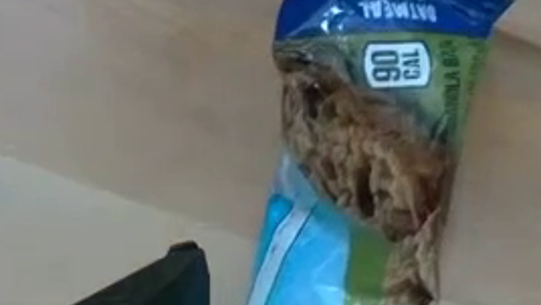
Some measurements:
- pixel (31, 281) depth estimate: 17.0cm
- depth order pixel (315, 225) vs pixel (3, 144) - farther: Pixel (3, 144)
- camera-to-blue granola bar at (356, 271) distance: 11.7cm
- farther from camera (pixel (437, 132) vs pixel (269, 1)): Pixel (269, 1)
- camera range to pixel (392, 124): 10.5cm
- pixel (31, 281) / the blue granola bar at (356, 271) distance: 9.0cm
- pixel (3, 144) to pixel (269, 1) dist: 7.4cm
